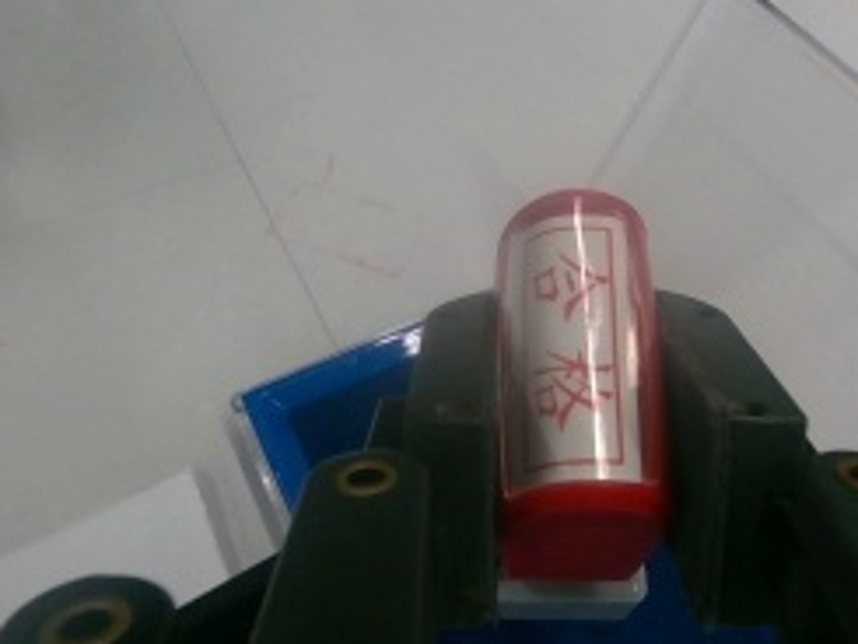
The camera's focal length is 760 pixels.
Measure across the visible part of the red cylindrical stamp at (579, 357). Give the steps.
Physical size ≈ 5.1 cm
Endpoints: (574, 190), (586, 582)
Size in the image = √((586 − 574)² + (582 − 190)²) = 392 px
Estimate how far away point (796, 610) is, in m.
0.07
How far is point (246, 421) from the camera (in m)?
0.17
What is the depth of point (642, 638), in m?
0.15
